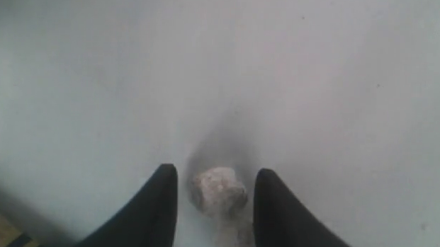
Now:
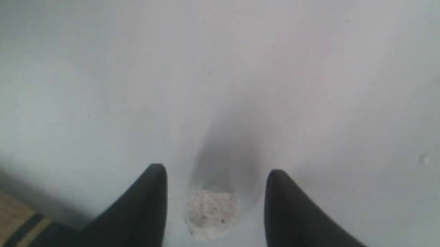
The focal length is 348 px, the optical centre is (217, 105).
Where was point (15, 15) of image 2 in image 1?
[42, 14]
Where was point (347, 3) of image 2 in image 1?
[384, 70]
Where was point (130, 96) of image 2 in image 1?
[152, 121]
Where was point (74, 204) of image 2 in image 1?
[67, 225]
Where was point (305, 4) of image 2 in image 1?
[345, 62]
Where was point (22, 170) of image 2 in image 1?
[15, 179]
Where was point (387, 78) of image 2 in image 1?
[408, 147]
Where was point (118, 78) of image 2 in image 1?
[143, 100]
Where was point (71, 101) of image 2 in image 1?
[86, 115]
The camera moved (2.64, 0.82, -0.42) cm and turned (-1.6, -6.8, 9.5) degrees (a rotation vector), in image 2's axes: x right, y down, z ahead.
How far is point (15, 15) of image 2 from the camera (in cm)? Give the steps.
In image 1: (42, 14)
Lens distortion: small
Without the rotation = (42, 14) rotated by (1.6, 6.8, -9.5) degrees = (77, 34)
Disparity in x = 77 - 15 = 62 px
Pixels from centre = 77 - 217 = -140 px
Depth = (focal length · move right - pixels from centre · move ahead) / disparity = (348 · 2.64 - (-140) · (-0.42)) / 62 = (918.72 - 58.8) / 62 = 859.92 / 62 = 13.9 cm
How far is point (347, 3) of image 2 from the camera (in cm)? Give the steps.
In image 1: (384, 70)
Lens distortion: small
Without the rotation = (384, 70) rotated by (1.6, 6.8, -9.5) degrees = (429, 25)
Disparity in x = 429 - 347 = 82 px
Pixels from centre = 429 - 217 = 212 px
Depth = (focal length · move right - pixels from centre · move ahead) / disparity = (348 · 2.64 - 212 · (-0.42)) / 82 = (918.72 - (-89.04)) / 82 = 1007.76 / 82 = 12.3 cm
